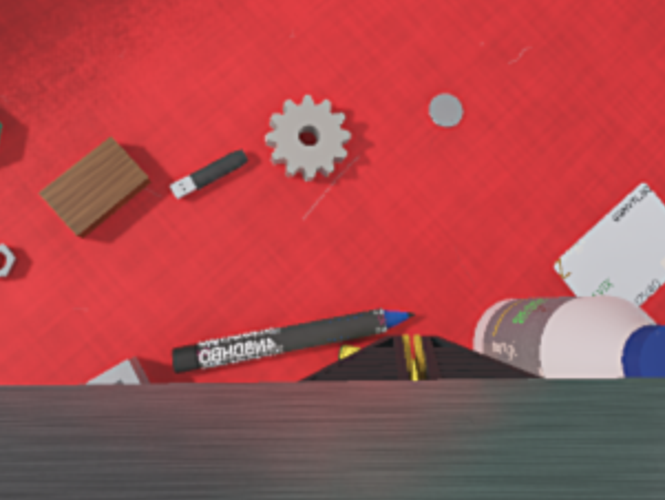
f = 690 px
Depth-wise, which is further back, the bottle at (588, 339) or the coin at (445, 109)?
The coin.

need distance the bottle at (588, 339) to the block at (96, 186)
Approximately 26 centimeters.

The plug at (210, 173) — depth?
Approximately 39 centimeters.

